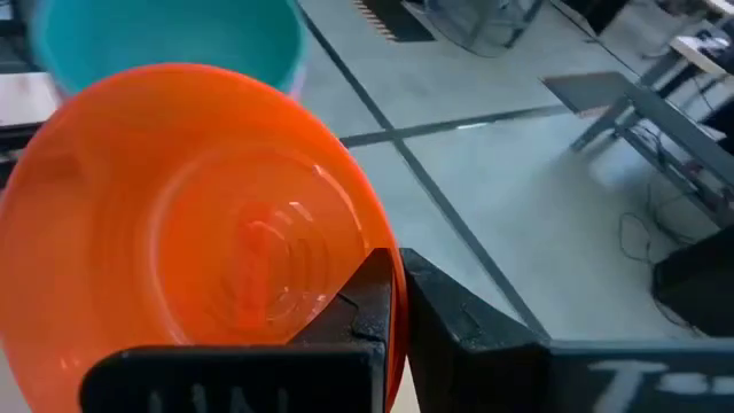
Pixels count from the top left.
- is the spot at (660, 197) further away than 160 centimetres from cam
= Yes
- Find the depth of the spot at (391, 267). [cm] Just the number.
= 9.2
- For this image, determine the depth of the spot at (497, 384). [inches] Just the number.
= 1.9
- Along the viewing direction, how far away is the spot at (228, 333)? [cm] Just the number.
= 13.5
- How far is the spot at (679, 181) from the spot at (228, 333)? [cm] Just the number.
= 275.2
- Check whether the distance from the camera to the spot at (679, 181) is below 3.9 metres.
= Yes
